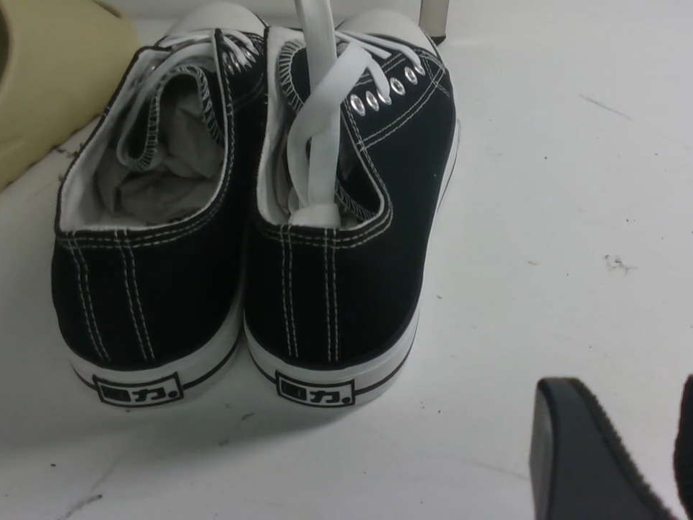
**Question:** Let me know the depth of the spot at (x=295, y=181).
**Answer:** Approx. 260 mm

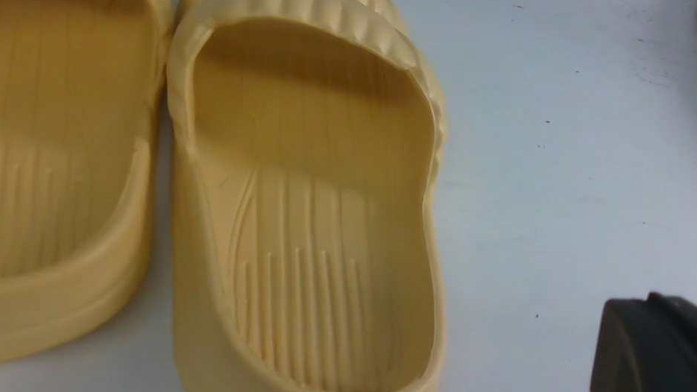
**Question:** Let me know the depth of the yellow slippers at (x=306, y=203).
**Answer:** Approx. 238 mm

